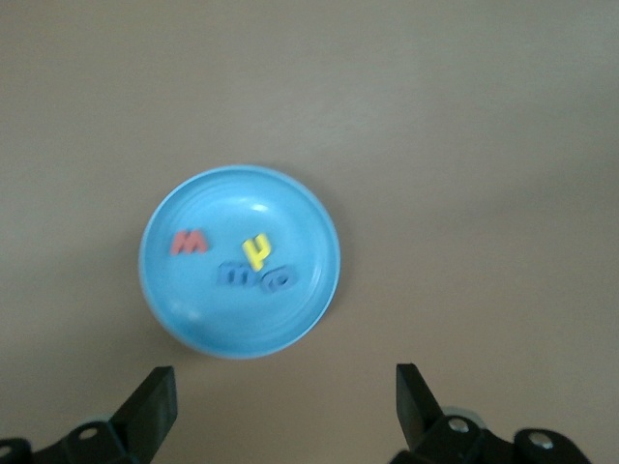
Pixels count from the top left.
<question>the depth at pixel (x=390, y=119)?</question>
<answer>0.398 meters</answer>
<question>How far is pixel (x=77, y=399) from where the picture was taken?</question>
<answer>0.403 meters</answer>
<question>Any idea how far pixel (x=363, y=206) is from pixel (x=382, y=69)?</question>
<answer>0.145 meters</answer>
<question>What's the camera's distance to pixel (x=363, y=206)?</question>
<answer>0.408 meters</answer>
<question>i need the depth for pixel (x=444, y=66)</question>
<answer>0.397 meters</answer>
<question>From the camera, how far is pixel (x=213, y=80)?</question>
<answer>0.372 meters</answer>
<question>Find the depth of pixel (x=145, y=350).</question>
<answer>0.404 meters</answer>
